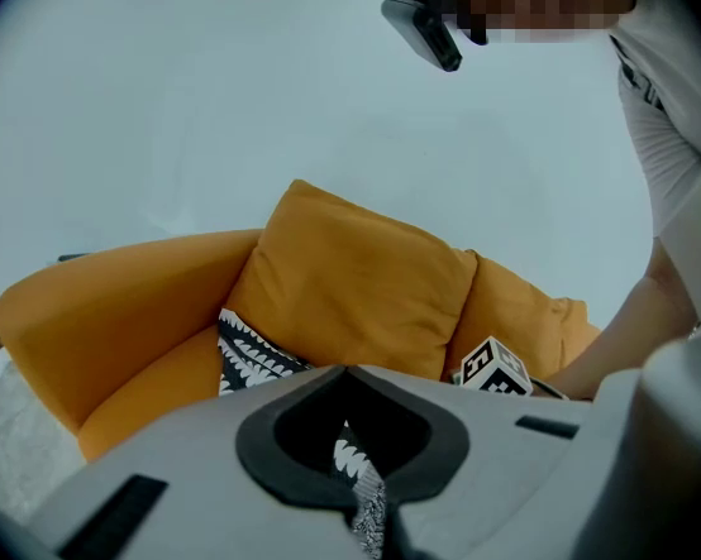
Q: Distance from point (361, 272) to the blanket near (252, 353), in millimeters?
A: 260 mm
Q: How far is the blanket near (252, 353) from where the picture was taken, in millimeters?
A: 322 mm
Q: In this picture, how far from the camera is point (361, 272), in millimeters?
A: 370 mm
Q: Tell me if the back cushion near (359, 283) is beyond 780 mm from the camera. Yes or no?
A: no
